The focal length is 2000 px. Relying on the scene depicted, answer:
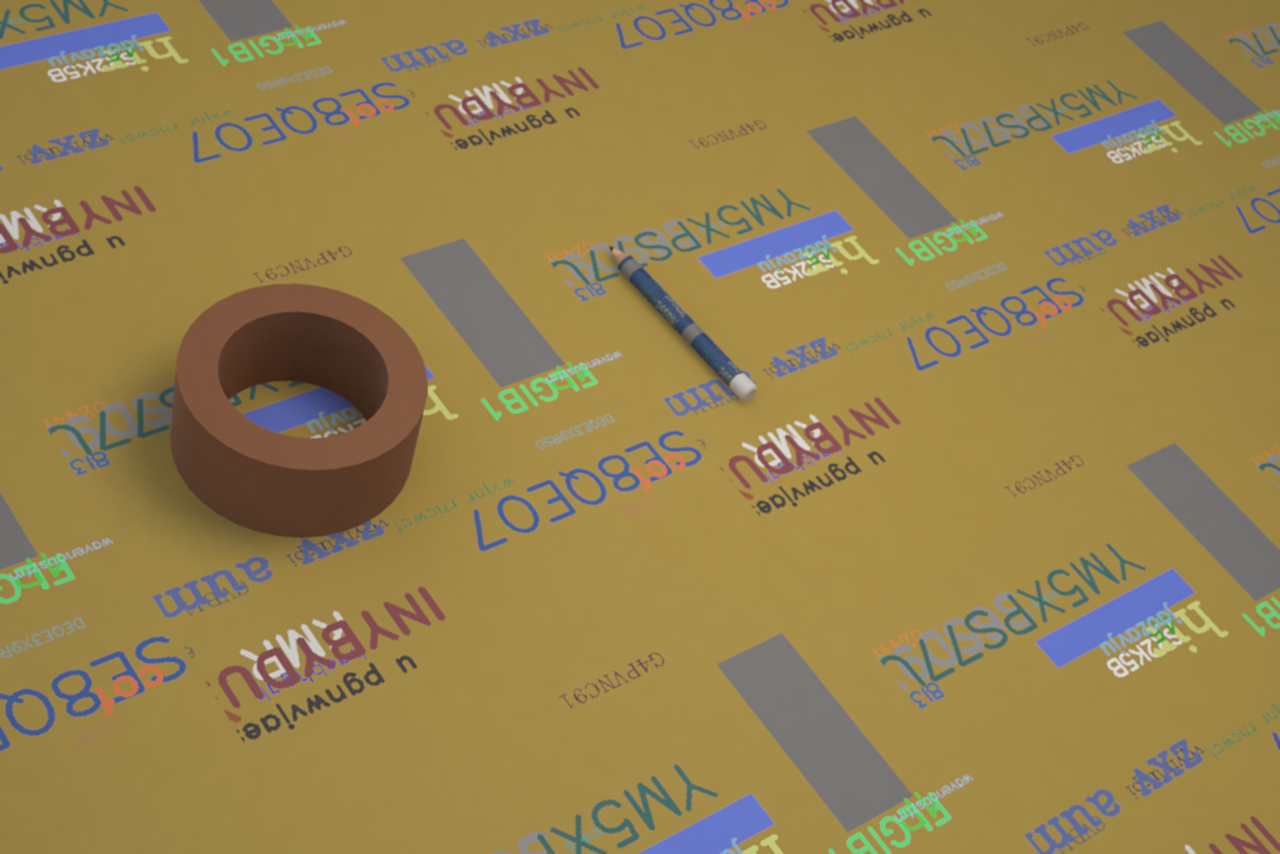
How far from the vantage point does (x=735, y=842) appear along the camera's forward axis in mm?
846

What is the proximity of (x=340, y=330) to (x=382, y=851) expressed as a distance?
250 mm

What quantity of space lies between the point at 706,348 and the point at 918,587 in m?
0.165

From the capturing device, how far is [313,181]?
1050 millimetres

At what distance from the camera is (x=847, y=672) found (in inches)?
36.17

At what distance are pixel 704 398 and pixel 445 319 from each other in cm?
13.6

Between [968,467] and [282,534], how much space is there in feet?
1.158

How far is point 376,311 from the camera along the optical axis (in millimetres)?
932

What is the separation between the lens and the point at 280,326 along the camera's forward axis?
36.43 inches

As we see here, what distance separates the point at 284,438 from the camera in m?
0.870

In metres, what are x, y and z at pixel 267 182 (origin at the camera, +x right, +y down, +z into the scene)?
(-0.194, -0.127, 1.041)

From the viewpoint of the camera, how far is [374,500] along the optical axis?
902 millimetres

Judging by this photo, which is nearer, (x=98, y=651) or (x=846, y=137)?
(x=98, y=651)

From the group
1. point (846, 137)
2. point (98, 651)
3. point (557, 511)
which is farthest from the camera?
point (846, 137)

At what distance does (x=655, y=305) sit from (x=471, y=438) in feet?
0.455

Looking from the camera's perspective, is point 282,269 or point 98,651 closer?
point 98,651

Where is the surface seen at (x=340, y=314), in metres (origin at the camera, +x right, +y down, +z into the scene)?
(-0.138, -0.052, 0.926)

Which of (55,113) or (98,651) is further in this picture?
(55,113)

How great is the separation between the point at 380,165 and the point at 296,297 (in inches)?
6.51

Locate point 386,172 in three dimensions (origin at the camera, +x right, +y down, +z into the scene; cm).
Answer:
(-13.5, -13.6, 106.7)

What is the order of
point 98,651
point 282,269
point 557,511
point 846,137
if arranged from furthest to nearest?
1. point 846,137
2. point 282,269
3. point 557,511
4. point 98,651

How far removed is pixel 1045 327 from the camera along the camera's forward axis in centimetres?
110.9

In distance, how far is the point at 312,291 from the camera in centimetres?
93.1
